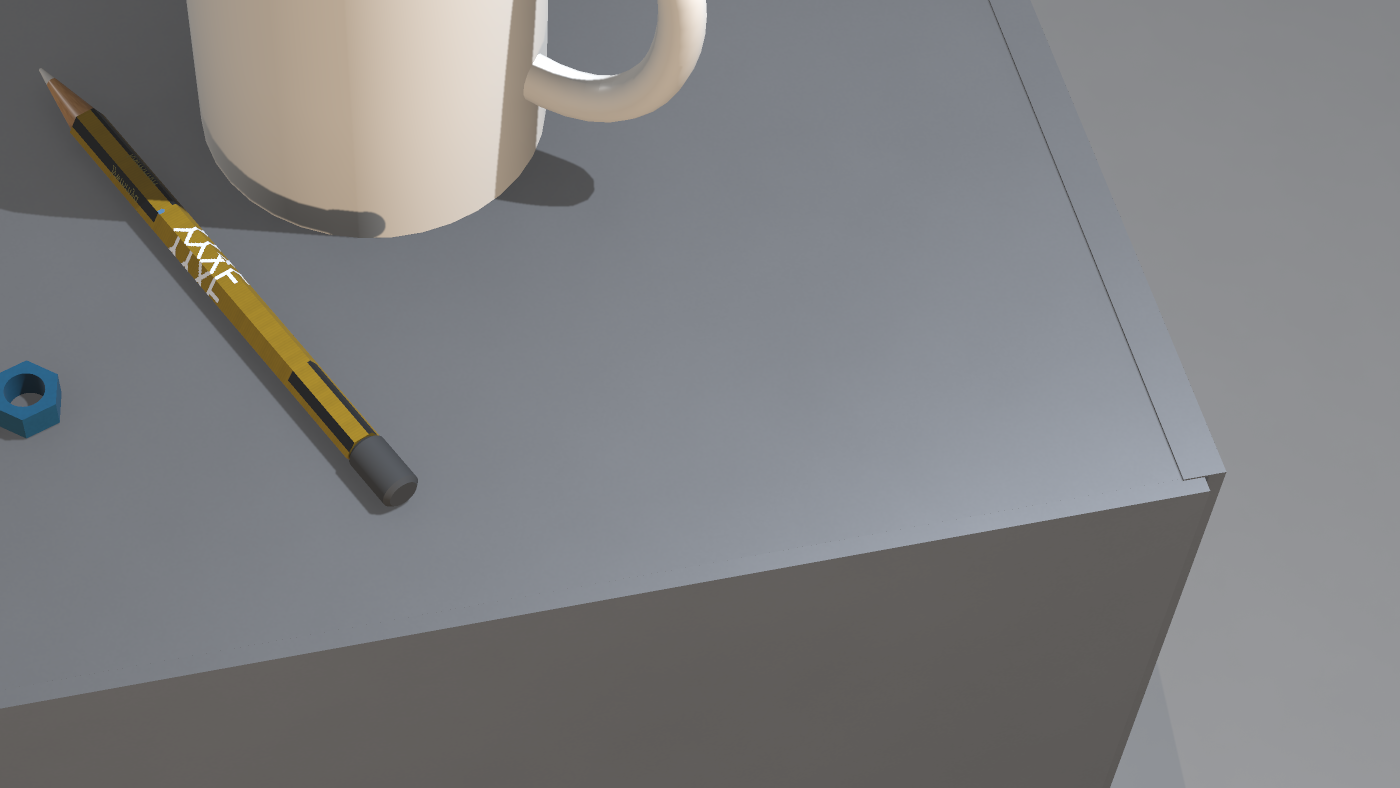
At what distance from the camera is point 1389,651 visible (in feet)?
5.998

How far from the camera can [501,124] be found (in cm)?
61.0

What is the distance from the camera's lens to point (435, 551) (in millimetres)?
575

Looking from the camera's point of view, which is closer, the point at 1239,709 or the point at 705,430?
the point at 705,430

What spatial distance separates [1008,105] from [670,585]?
149mm

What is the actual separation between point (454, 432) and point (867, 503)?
8.5cm

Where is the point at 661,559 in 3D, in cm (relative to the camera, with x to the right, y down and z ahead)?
(-0.8, 3.3, 57.7)

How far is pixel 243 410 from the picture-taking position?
0.592 meters

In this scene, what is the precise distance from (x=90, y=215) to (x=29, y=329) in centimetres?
3.2

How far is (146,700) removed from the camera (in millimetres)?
560

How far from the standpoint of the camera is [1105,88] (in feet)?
6.856

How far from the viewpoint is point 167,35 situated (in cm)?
65.0

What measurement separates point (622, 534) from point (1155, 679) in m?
1.271

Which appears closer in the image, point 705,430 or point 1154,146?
point 705,430

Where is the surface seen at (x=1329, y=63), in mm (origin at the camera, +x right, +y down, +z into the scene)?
(459, -241, 2117)

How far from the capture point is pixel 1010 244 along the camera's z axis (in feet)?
2.063

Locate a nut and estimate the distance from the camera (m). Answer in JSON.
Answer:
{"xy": [34, 413], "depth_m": 0.580}
